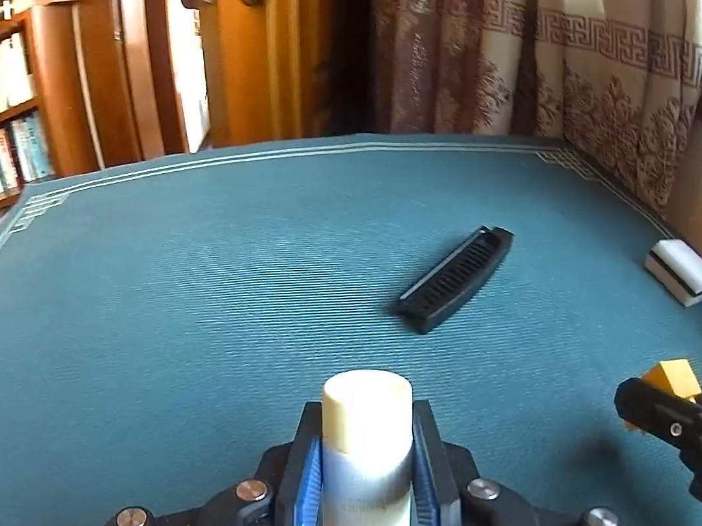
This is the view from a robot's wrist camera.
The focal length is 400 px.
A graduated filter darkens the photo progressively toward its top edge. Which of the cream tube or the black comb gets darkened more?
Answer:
the black comb
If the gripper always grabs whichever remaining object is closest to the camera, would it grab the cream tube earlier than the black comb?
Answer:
yes
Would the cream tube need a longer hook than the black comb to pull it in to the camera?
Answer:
no
